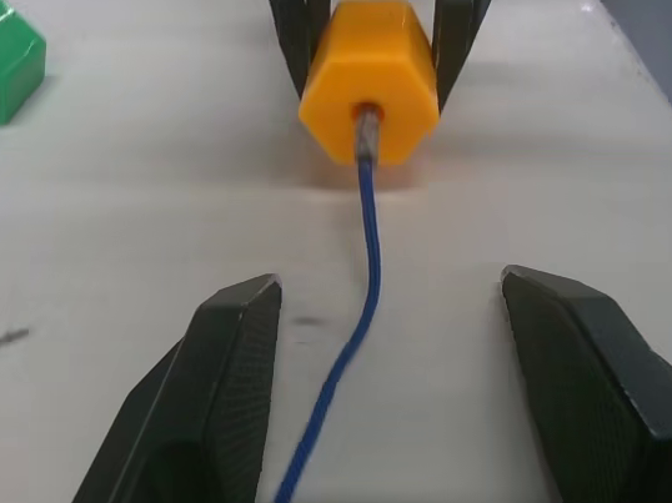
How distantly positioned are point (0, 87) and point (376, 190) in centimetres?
11.7

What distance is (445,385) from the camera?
9.2cm

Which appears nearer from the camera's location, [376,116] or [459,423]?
[459,423]

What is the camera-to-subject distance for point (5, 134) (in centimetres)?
15.5

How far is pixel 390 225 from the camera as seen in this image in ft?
0.386

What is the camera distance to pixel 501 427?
0.286 ft

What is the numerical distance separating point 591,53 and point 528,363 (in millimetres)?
130

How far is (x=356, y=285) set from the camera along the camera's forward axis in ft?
0.352

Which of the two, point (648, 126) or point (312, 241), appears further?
point (648, 126)

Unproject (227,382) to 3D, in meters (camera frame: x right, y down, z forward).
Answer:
(-0.014, 0.017, 0.064)

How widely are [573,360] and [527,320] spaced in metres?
0.014

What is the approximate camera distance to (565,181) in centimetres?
12.6

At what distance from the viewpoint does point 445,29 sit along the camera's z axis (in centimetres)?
11.0

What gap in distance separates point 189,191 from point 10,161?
0.061 m

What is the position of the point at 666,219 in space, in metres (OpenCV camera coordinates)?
(0.081, -0.008, 0.117)

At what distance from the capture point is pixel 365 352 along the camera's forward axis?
0.097 m

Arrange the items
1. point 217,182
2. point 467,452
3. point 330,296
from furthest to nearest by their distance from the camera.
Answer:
1. point 217,182
2. point 330,296
3. point 467,452

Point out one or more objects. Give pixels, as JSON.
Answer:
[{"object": "lace", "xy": [374, 276]}]
